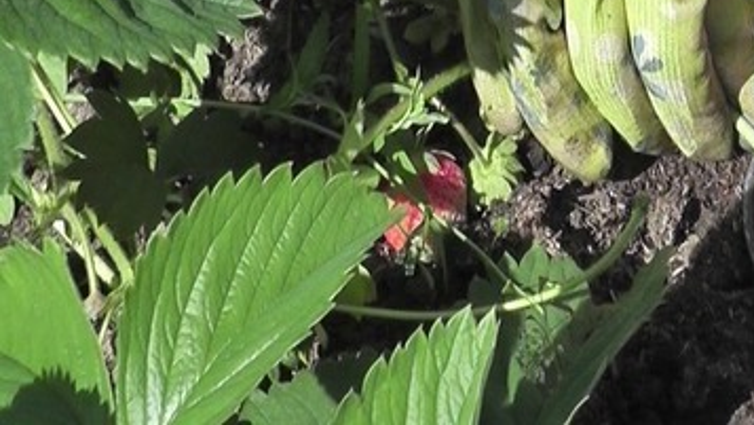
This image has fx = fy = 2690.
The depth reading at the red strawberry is 81.4 centimeters.
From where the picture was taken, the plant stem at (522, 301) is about 77.9 centimeters away.
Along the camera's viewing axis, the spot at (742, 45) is 80.3 centimeters out.
